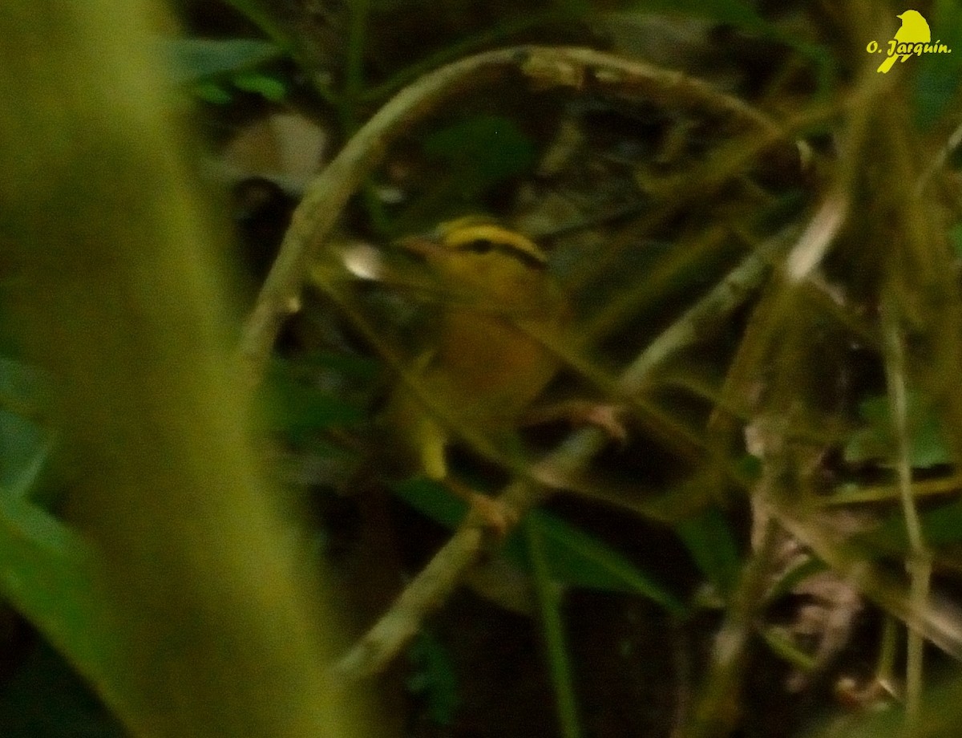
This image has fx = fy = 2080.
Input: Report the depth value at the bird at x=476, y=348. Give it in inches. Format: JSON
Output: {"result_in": 25.4}
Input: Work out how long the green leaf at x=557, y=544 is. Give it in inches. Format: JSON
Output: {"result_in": 3.4}
